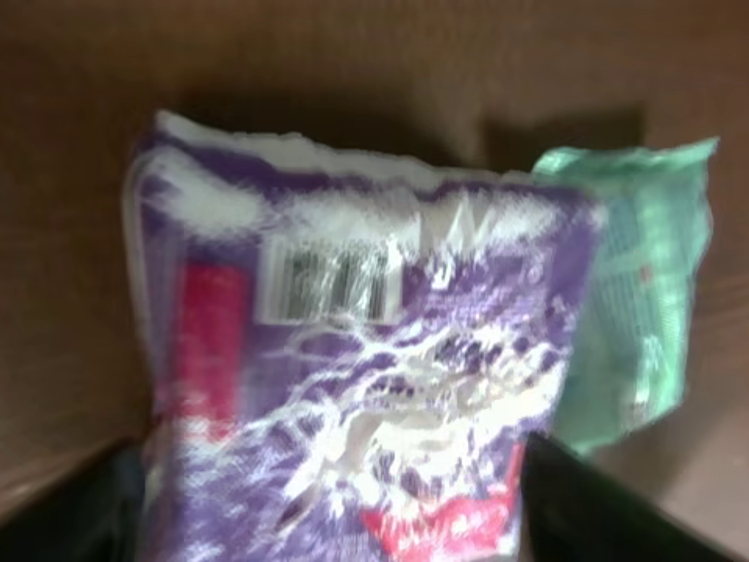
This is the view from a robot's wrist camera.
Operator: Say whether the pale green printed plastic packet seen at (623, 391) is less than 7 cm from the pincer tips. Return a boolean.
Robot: False
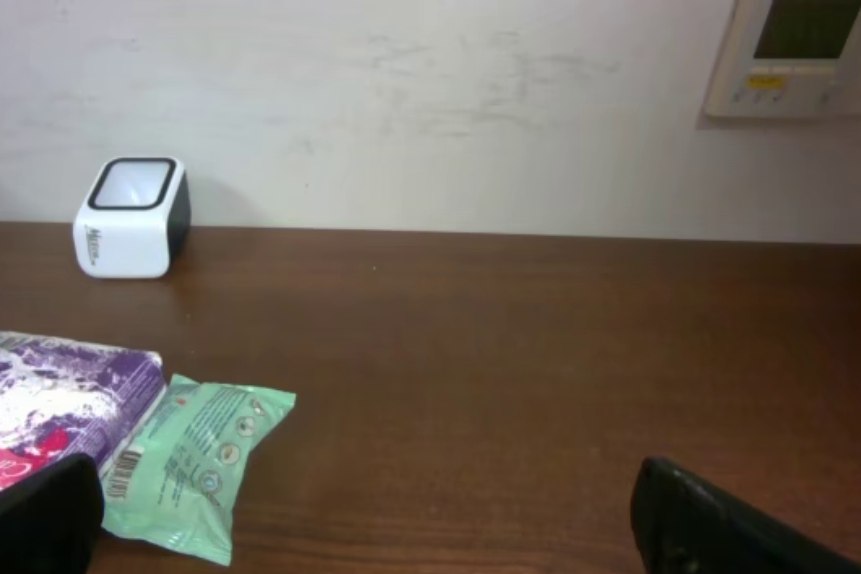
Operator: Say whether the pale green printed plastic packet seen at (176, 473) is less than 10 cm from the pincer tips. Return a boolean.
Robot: False
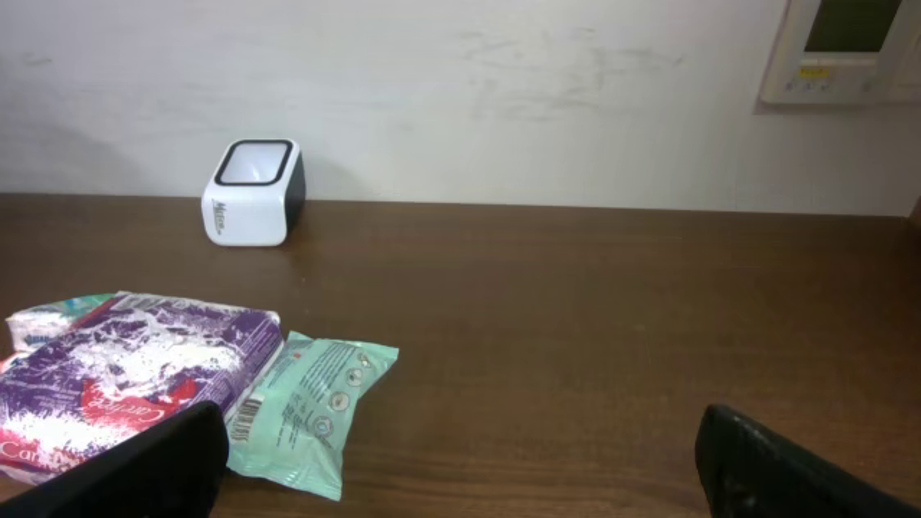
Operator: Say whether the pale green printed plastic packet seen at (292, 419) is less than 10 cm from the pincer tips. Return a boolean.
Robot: False
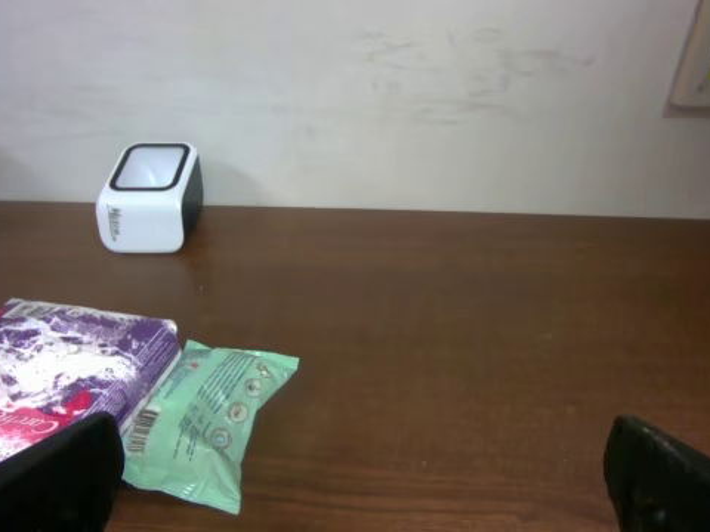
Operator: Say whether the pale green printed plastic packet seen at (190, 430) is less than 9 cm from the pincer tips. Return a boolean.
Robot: False
